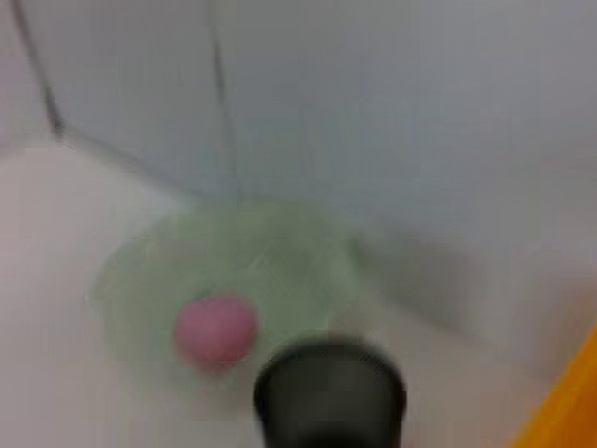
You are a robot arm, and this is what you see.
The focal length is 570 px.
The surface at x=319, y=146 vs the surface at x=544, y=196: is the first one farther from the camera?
Yes.
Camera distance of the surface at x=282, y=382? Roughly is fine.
34 cm.
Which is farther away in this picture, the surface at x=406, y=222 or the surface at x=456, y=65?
The surface at x=406, y=222.
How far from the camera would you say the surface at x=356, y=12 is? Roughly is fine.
38 cm.
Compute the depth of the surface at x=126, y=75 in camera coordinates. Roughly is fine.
62 cm.
